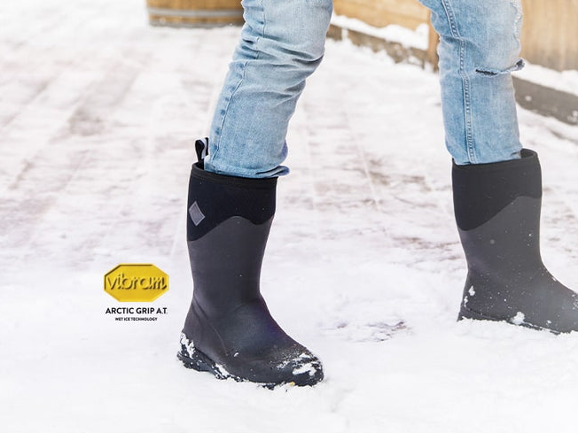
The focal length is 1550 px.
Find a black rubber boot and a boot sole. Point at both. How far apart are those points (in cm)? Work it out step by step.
Black rubber boot: pixel (234, 285), depth ≈ 229.0 cm
Boot sole: pixel (220, 370), depth ≈ 228.1 cm
Gap across the image ≈ 12.8 cm
Depth gap = 229.0 − 228.1 = 0.9 cm
Distance = √(gap across the image² + depth gap²) = √(12.8² + 0.9²) = 12.8 cm
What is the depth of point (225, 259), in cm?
227.1
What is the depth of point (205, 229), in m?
2.257
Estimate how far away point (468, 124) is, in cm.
239.8
